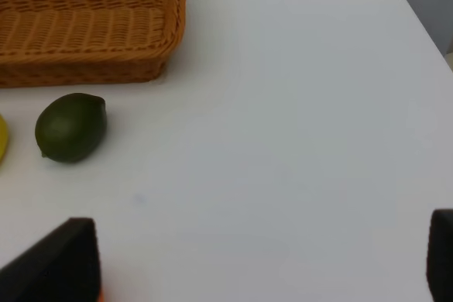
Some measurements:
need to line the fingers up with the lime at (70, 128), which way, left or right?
left

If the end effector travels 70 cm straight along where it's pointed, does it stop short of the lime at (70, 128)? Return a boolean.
false

